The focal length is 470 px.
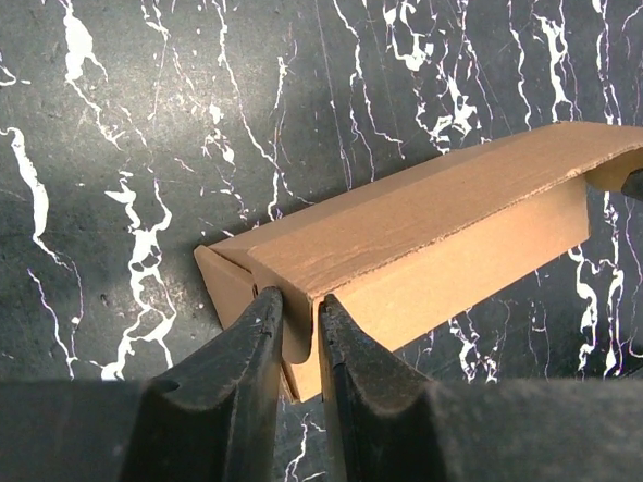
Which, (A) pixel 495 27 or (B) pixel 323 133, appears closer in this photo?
(B) pixel 323 133

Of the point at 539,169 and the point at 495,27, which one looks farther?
the point at 495,27

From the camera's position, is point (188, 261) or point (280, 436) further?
point (280, 436)

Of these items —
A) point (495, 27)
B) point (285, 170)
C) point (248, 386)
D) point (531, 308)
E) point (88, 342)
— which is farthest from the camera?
point (531, 308)

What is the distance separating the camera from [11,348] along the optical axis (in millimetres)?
212

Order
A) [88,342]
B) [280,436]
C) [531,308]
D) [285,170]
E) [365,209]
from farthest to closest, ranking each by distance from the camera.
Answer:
[531,308], [280,436], [285,170], [88,342], [365,209]

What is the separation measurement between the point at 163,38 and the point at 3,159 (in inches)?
3.61

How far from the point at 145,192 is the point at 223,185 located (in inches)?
1.58

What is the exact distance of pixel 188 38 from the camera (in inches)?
9.03

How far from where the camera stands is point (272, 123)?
0.256m

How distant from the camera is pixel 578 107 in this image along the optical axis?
14.60 inches

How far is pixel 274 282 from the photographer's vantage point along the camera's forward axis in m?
0.155

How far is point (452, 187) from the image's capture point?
7.65 inches

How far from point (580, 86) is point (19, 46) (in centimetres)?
37.6

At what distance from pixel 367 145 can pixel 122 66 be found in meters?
0.141

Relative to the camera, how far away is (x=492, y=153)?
22.3cm

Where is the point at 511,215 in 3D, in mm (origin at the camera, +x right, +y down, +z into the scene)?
(85, -11, 212)

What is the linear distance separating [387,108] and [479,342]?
0.188 metres

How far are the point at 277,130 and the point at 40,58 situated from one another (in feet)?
0.382

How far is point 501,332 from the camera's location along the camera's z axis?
1.202 ft

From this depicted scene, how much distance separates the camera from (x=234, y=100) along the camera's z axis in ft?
0.801

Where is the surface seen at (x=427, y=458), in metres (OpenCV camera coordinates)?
(0.008, 0.017, 0.037)

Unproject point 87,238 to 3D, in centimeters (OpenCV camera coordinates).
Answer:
(-11.2, -0.1, 22.0)
